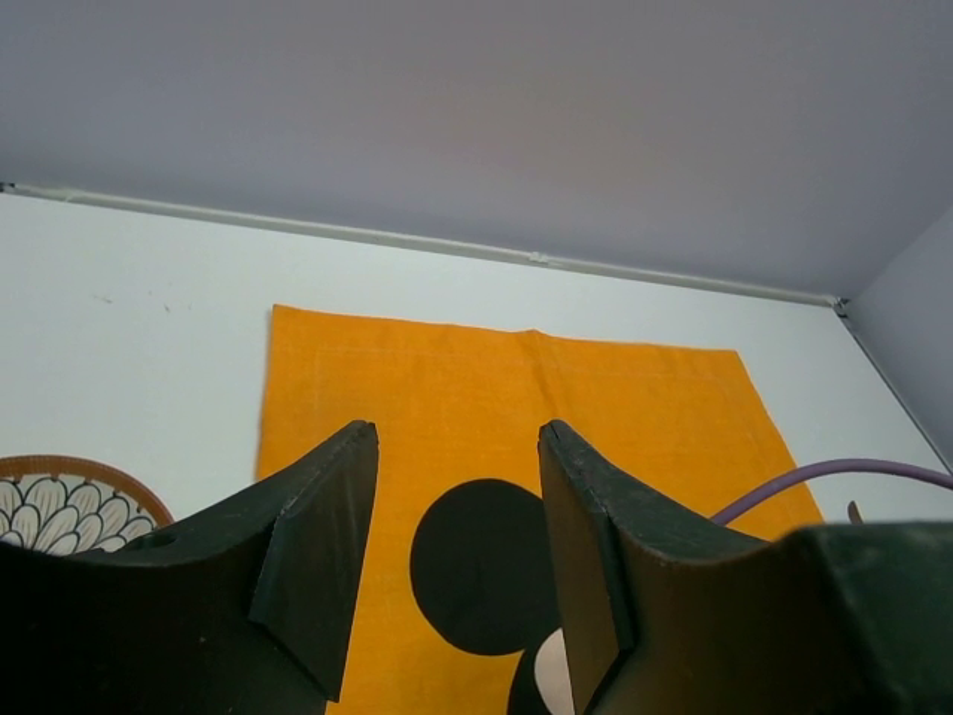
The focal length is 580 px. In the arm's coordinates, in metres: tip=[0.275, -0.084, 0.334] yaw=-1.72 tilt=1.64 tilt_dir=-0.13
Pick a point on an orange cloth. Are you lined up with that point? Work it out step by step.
Orange cloth: pixel (457, 398)
Where the gripper would land if lowered straight down: below the picture
Error right in the picture ≈ 0.073 m
Error up in the picture ≈ 0.281 m
Picture right, in the arm's axes = (cos(yaw), sin(yaw)) = (cos(-1.72), sin(-1.72)) = (-0.149, -0.989)
Picture up, in the arm's axes = (-sin(yaw), cos(yaw)) = (0.989, -0.149)
Move = error right · picture right + error up · picture up = 0.073 · (-0.149, -0.989) + 0.281 · (0.989, -0.149) = (0.267, -0.114) m
Goal = tip + move = (0.275, -0.084) + (0.267, -0.114) = (0.542, -0.198) m
Length of the move = √(0.267² + (-0.114)²) = 0.290 m
Lined up (within 0.02 m)? 0.290 ≥ 0.02, so no
